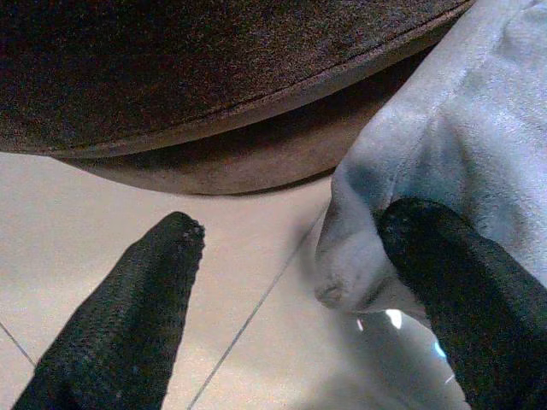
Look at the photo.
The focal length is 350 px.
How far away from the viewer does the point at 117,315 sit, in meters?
Around 0.062 meters.
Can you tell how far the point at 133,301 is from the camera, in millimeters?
Somewhere near 65 millimeters.
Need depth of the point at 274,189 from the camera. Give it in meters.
The camera is 0.396 meters from the point at 274,189.
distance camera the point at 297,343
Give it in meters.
Roughly 0.348 meters.
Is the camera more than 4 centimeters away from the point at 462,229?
yes
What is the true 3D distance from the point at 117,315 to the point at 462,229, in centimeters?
Straight line: 7.6 centimeters.
